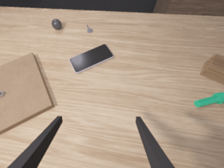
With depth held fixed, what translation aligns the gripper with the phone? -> left 4.9 cm, up 4.2 cm
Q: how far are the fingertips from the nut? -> ~38.3 cm
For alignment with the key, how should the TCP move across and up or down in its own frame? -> left 6.5 cm, up 14.6 cm
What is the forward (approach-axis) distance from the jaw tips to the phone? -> ~31.1 cm
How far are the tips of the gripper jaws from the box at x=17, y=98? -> ~33.5 cm
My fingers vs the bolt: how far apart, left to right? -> right 29.9 cm
